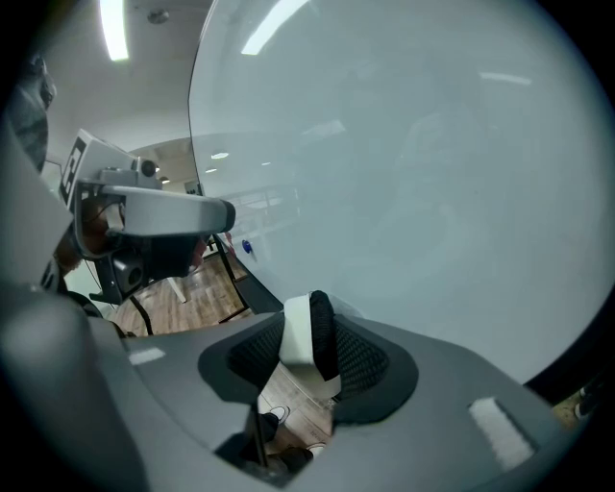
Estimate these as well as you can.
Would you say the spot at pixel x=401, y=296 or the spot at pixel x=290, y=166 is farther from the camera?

The spot at pixel x=290, y=166

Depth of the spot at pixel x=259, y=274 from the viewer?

About 12.2 inches

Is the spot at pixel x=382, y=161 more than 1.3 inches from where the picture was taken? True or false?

True

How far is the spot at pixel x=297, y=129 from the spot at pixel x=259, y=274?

About 11.1 inches

